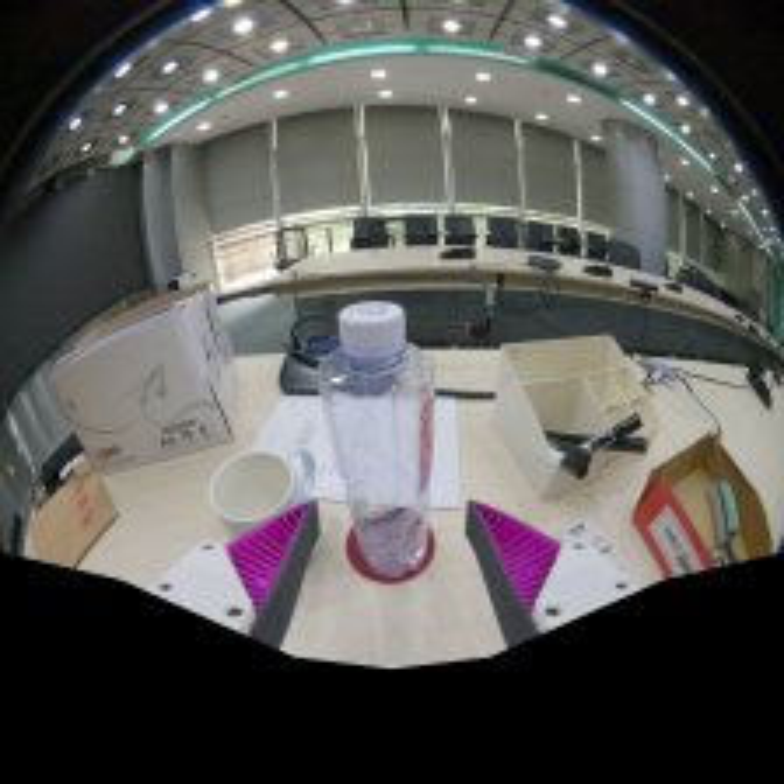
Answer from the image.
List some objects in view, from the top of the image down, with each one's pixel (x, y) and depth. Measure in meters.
1. black office chair: [456, 229]; 4.182 m
2. black office chair: [421, 229]; 4.009 m
3. black office chair: [502, 232]; 3.923 m
4. black office chair: [540, 236]; 4.163 m
5. black office chair: [568, 236]; 4.441 m
6. black office chair: [379, 239]; 4.234 m
7. black office chair: [596, 243]; 4.425 m
8. black office chair: [621, 253]; 2.264 m
9. white desk organizer: [582, 383]; 0.350 m
10. clear plastic bottle: [376, 390]; 0.139 m
11. white paper sheet: [299, 421]; 0.459 m
12. white mug: [250, 488]; 0.270 m
13. red round coaster: [355, 554]; 0.272 m

